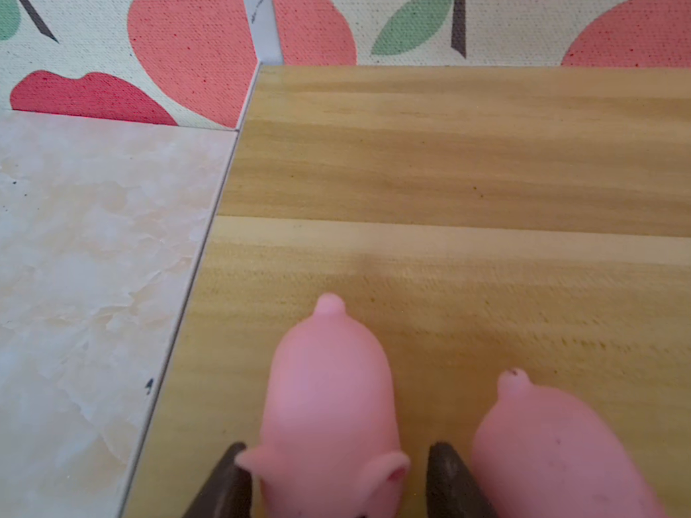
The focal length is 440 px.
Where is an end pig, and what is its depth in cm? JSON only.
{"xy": [326, 438], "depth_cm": 8.5}
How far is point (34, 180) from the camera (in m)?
0.392
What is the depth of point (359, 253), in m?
0.139
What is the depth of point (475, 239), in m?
0.139
